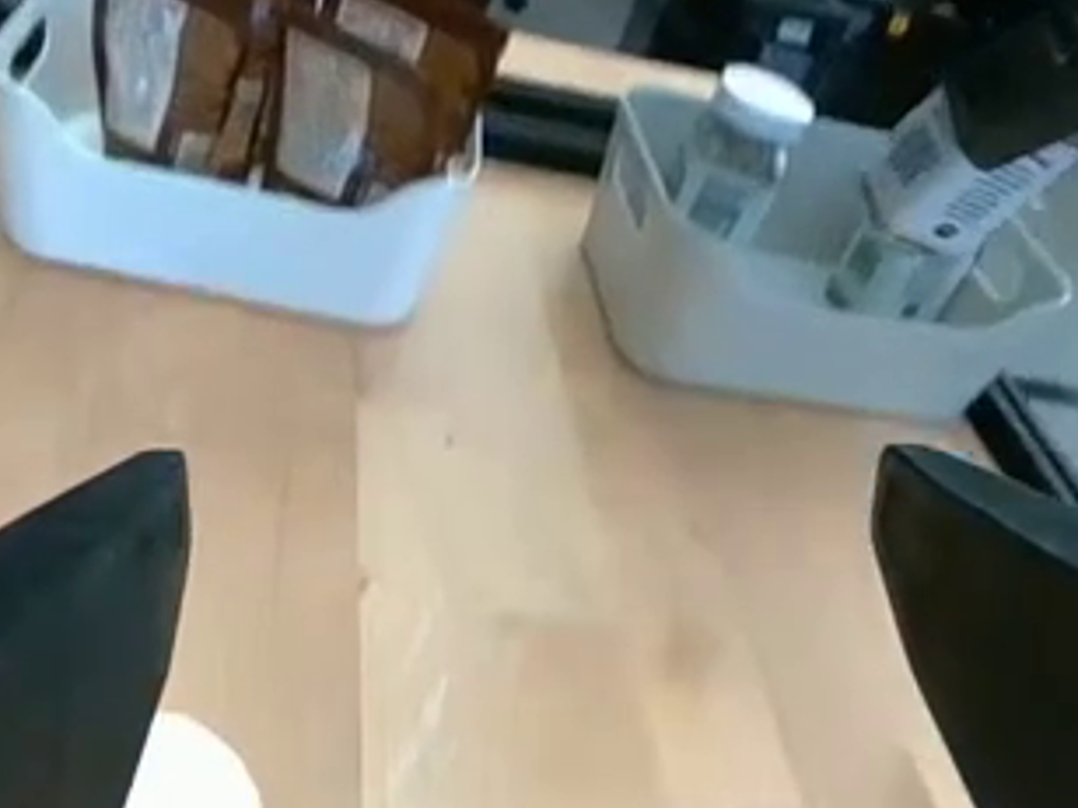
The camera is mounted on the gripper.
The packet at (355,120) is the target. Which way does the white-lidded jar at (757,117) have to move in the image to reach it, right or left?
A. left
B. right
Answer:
A
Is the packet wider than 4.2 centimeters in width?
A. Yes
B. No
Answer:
A
